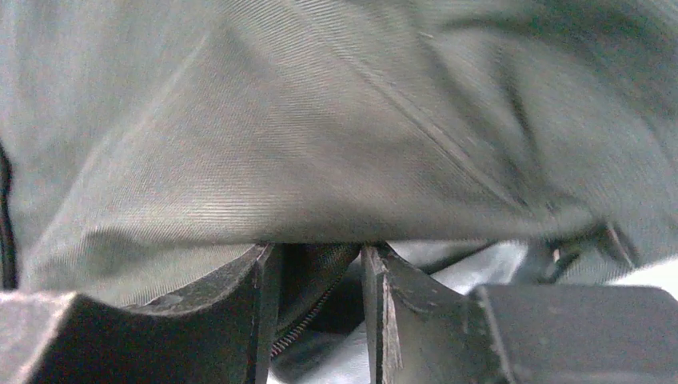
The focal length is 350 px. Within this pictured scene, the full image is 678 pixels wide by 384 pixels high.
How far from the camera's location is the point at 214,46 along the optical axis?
0.476ft

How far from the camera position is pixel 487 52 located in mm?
115

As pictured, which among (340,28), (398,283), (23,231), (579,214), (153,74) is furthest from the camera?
(23,231)

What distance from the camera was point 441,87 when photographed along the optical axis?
12.2 cm

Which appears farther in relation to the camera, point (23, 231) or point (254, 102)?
point (23, 231)

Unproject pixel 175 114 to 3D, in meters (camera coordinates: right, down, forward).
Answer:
(-0.071, -0.035, 0.149)

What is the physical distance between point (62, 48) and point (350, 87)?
0.160m

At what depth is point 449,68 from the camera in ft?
0.395

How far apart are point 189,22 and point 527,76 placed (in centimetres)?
13.9

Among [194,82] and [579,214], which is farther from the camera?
[194,82]

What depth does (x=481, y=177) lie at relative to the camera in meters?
0.120

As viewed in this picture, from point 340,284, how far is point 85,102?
16.1cm

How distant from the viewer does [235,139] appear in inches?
5.51

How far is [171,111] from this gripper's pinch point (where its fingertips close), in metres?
0.085

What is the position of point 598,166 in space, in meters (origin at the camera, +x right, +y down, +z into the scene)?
(0.080, -0.009, 0.106)

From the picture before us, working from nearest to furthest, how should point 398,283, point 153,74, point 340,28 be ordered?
point 398,283 → point 340,28 → point 153,74

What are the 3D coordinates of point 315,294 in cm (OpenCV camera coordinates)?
(-1.0, 3.9, 13.6)

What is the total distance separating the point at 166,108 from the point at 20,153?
0.110m

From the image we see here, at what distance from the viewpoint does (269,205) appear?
13.1cm

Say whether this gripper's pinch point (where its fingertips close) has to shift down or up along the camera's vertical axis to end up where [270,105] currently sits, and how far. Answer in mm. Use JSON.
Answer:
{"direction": "up", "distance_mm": 53}

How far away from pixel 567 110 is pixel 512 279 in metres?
0.058

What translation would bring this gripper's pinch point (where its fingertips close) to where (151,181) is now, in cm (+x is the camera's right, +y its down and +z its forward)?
(-7.4, -2.4, 0.1)

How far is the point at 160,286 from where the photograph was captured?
14.7 cm

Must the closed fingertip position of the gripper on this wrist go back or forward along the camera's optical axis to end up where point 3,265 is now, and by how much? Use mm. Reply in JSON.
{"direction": "forward", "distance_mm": 31}

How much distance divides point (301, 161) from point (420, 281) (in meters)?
0.066

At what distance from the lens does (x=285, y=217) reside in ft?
0.427
